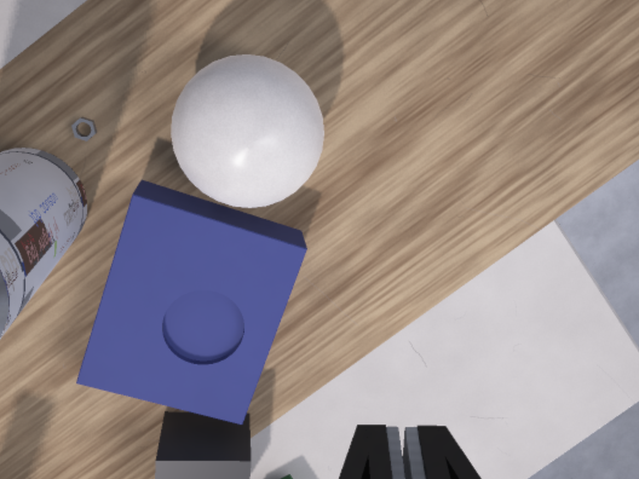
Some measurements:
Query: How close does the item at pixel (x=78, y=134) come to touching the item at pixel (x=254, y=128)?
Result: ~4.3 cm.
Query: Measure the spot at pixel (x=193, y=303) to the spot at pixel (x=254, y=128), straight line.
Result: ~10.1 cm.
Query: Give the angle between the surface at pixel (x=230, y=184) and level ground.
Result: ~36 deg.
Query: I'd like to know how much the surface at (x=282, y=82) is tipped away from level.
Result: ~56 deg.
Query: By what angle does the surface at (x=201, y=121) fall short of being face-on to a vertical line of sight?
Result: ~38 deg.
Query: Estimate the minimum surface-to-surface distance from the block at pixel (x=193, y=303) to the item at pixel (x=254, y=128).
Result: ~1.0 cm.
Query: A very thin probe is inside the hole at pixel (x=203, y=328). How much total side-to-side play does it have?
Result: ~3.9 cm.
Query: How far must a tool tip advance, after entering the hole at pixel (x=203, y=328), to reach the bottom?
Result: ~0.4 cm.
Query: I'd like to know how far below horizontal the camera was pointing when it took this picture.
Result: ~72 deg.
